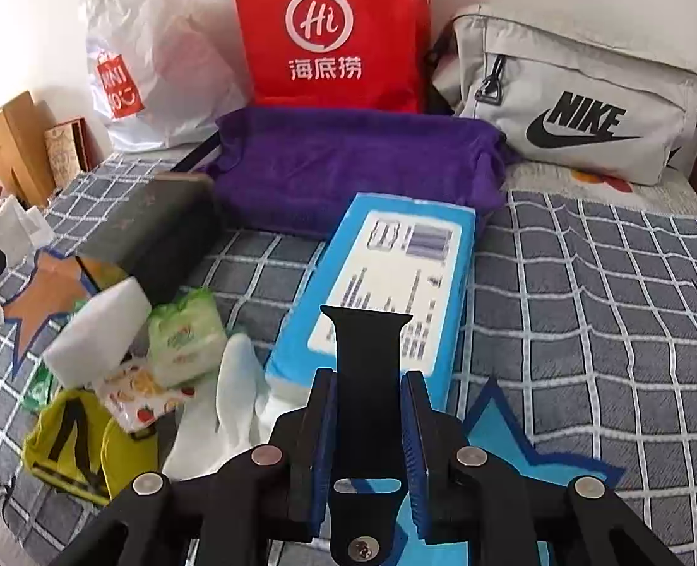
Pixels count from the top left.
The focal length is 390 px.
[request] What's the additional depth of the surface at x=495, y=91 compared with the surface at x=540, y=214? In inches, please.
[reply] approx. 2.1in
[request] Say which is nearer to the lens: the surface at x=271, y=390 or the soft purple towel located at x=356, y=156.
[reply] the surface at x=271, y=390
[request] how far is it the soft purple towel located at x=356, y=156 to the surface at x=112, y=232
In inches, please.
[reply] approx. 10.8in
[request] Could you check if the surface at x=112, y=232 is closer to the camera than 4.5in?
[reply] no
[request] Depth difference? the surface at x=439, y=166 vs. the surface at x=80, y=479. In inches, please.
[reply] approx. 9.0in
[request] What depth would a depth sensor at the camera report for the surface at x=380, y=213? In inches, please.
[reply] approx. 10.3in
